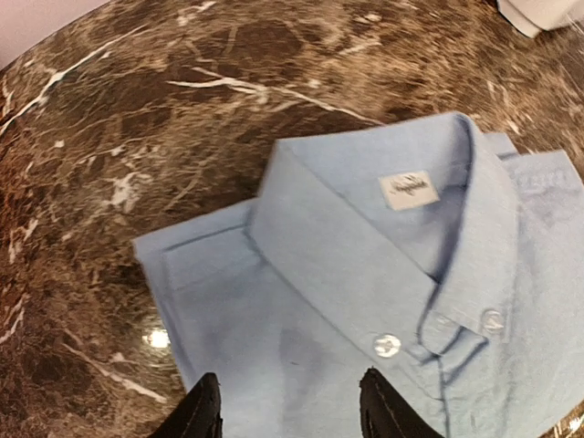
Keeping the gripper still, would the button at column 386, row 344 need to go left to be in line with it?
yes
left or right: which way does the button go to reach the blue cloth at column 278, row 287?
left
